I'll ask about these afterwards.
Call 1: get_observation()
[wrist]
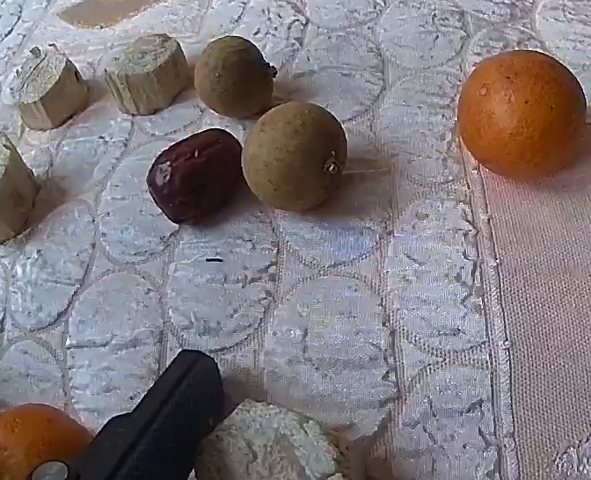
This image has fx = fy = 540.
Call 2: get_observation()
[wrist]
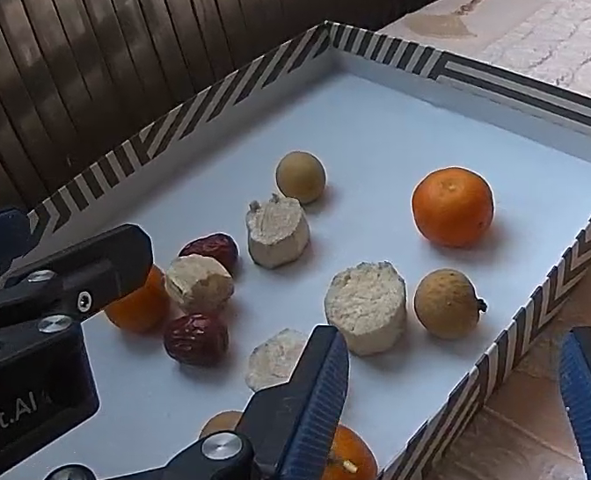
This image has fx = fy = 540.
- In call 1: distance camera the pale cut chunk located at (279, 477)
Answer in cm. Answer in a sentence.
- It's about 9.2 centimeters away.
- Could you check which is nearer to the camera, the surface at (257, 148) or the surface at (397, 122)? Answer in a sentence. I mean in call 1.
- Pretty sure it's the surface at (257, 148).
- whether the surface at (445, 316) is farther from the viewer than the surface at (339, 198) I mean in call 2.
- No.
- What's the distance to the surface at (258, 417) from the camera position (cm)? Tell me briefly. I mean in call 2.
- Depth: 9.2 centimeters.
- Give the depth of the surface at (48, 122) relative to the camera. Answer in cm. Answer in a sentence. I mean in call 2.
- It's about 37.7 centimeters away.
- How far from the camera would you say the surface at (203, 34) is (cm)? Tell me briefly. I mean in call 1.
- 20.0 centimeters or so.
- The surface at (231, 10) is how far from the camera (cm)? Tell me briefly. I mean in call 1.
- Maybe 20.5 centimeters.
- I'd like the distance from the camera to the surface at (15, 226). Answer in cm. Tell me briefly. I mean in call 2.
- 18.2 centimeters or so.
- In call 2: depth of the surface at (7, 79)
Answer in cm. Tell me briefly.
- 34.0 centimeters from the camera.
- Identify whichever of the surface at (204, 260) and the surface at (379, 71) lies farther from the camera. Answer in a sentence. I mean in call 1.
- I think the surface at (379, 71).
